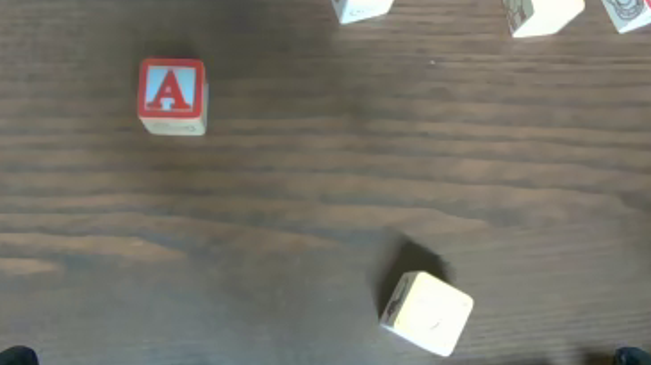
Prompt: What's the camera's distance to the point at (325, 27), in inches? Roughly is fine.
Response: 13

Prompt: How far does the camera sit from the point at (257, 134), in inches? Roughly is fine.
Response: 12

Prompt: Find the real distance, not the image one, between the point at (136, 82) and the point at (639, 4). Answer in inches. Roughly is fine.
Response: 11

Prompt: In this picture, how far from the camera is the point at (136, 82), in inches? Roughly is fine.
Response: 12

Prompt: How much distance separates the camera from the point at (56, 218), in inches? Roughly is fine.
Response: 11

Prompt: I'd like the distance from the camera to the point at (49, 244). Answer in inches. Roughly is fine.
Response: 11

